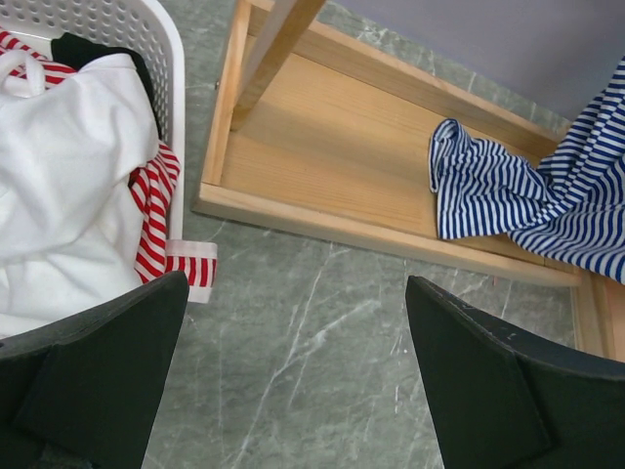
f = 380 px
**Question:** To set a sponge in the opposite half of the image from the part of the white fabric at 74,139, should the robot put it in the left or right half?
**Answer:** Right

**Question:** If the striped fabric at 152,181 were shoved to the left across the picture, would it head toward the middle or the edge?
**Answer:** The edge

